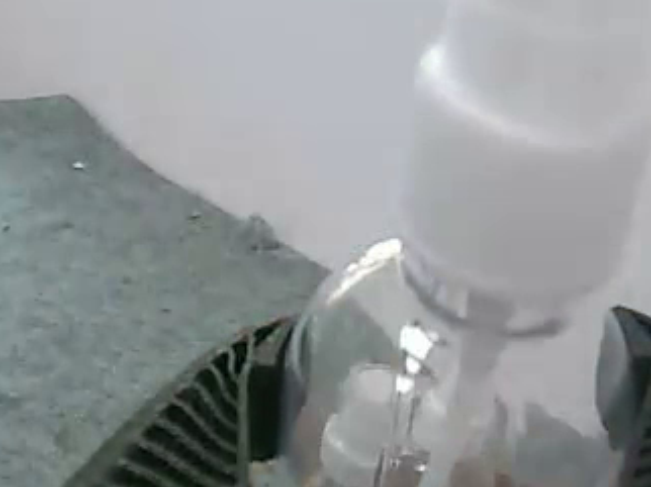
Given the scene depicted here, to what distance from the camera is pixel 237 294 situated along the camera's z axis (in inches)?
21.87

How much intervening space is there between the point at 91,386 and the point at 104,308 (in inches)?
2.81

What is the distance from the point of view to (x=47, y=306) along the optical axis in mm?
511

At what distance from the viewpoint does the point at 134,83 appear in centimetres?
74.2

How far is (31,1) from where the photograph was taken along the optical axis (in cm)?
79.8

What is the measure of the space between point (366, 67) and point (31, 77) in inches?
14.39

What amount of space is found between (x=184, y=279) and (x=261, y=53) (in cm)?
18.1

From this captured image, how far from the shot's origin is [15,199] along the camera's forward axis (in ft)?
2.010

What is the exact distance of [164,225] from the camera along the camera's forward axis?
0.619 meters

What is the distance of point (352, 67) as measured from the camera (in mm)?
599

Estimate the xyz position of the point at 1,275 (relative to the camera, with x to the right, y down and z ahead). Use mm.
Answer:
(-174, 16, 529)

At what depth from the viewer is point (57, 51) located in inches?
31.23

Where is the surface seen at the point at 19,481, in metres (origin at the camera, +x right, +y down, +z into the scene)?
(-0.121, 0.094, 0.399)

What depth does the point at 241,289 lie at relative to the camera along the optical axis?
56.2cm

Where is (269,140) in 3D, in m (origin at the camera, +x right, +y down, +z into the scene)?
(-0.040, -0.074, 0.662)

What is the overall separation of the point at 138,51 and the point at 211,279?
0.818ft

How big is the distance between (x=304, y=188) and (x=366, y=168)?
0.061 metres
